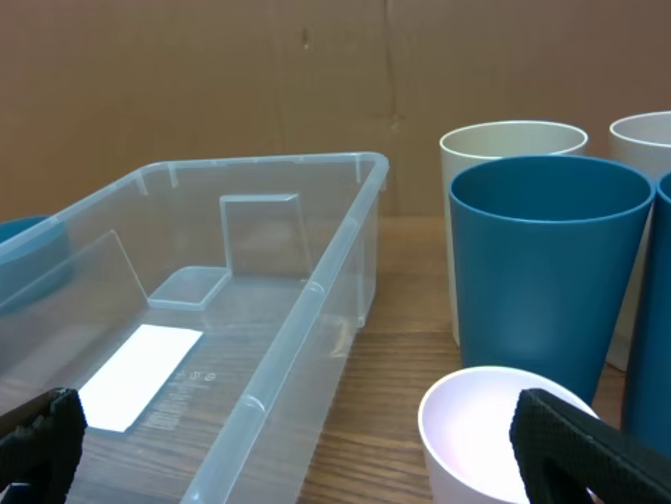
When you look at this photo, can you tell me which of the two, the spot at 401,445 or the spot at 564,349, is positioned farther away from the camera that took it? spot at 401,445
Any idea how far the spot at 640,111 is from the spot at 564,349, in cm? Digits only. 40.5
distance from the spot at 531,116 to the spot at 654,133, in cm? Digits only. 23.3
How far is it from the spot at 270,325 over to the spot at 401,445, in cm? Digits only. 17.3
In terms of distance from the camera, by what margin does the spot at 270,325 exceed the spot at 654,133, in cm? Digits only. 10.5
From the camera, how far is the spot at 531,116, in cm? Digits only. 54.0
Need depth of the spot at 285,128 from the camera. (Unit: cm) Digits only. 60.8
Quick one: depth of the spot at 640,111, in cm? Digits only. 51.3
